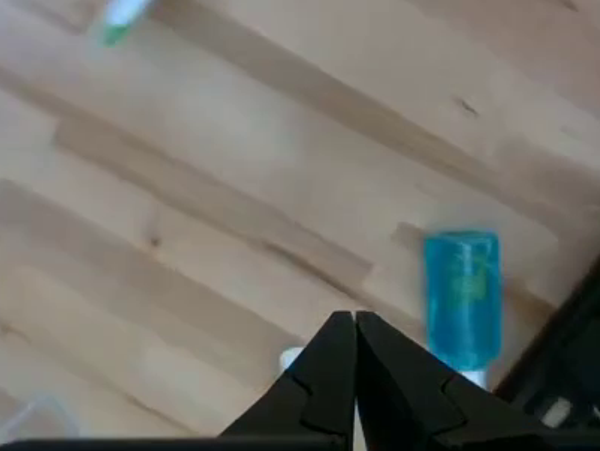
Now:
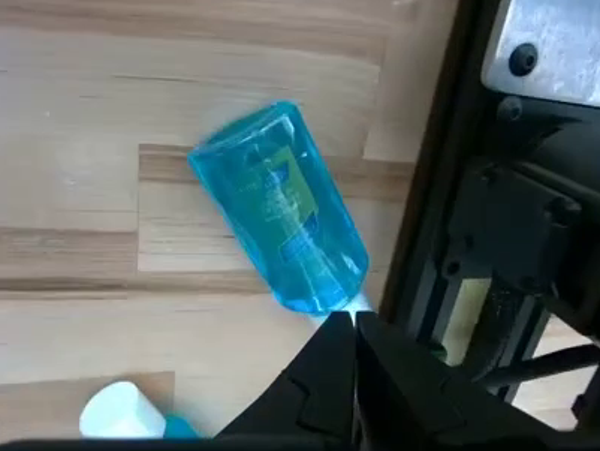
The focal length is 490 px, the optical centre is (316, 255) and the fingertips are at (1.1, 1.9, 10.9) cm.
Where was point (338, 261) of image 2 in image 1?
[480, 338]
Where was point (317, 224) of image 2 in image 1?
[478, 307]
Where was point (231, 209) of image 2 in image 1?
[435, 275]
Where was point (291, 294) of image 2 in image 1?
[441, 345]
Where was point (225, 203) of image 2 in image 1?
[433, 270]
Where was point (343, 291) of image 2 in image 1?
[475, 358]
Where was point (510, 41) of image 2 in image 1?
out of view
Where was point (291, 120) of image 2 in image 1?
[491, 243]
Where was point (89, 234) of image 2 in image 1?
[348, 254]
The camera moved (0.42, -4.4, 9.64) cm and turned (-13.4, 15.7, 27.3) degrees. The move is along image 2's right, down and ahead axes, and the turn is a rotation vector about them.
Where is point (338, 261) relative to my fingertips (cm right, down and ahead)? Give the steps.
In image 1: (480, 338)
Lens distortion: small
Without the rotation = (480, 338) rotated by (13.4, -15.7, -27.3) degrees = (337, 175)
Disparity in y = 175 - 261 = -86 px
Pixels from centre = 175 - 255 = -80 px
Depth = (focal length × move down - pixels from centre × move ahead) / disparity = (490 × (-4.4) - (-80) × 9.64) / (-86) = (-2156 - (-771.2)) / (-86) = -1384.8 / (-86) = 16.1 cm
Right of the camera = (x - centre x) × depth / focal length = (338 - 316) × 16.1 / 490 = 0.7 cm
Down from the camera = (y - centre y) × depth / focal length = (261 - 255) × 16.1 / 490 = 0.2 cm
Offset = (right, down, depth) - fingertips = (0.7, 0.2, 16.1) - (1.1, 1.9, 10.9) = (-0.4, -1.7, 5.2) cm
Would closing now pinch that exact spot? no
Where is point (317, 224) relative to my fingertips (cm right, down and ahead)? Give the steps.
In image 1: (478, 307)
Lens distortion: small
Without the rotation = (478, 307) rotated by (13.4, -15.7, -27.3) degrees = (323, 149)
Disparity in y = 149 - 224 = -75 px
Pixels from centre = 149 - 255 = -106 px
Depth = (focal length × move down - pixels from centre × move ahead) / disparity = (490 × (-4.4) - (-106) × 9.64) / (-75) = (-2156 - (-1021.84)) / (-75) = -1134.16 / (-75) = 15.1 cm
Right of the camera = (x - centre x) × depth / focal length = (317 - 316) × 15.1 / 490 = 0.0 cm
Down from the camera = (y - centre y) × depth / focal length = (224 - 255) × 15.1 / 490 = -1.0 cm
Offset = (right, down, depth) - fingertips = (0.0, -1.0, 15.1) - (1.1, 1.9, 10.9) = (-1.1, -2.9, 4.2) cm
Would closing now pinch that exact spot? no
